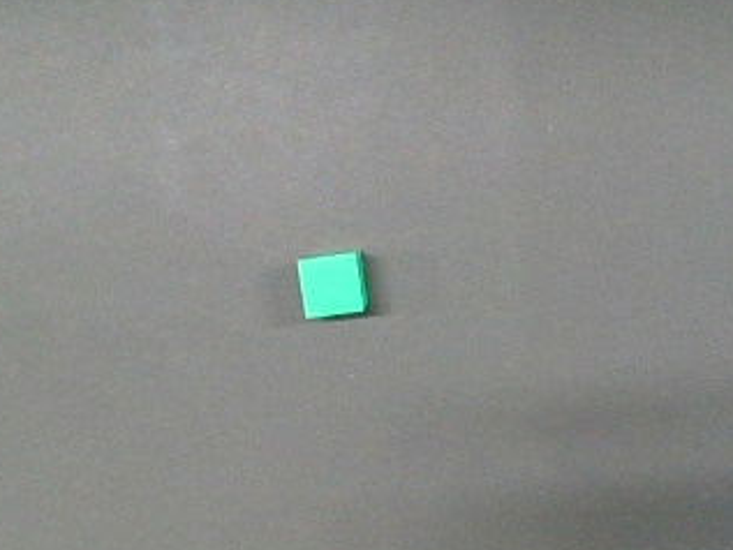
A grasp on the green cube at (331, 278) requires a jaw opening of about 1.5 inches.
The distance from the camera to the green cube at (331, 278) is 20.8 inches.
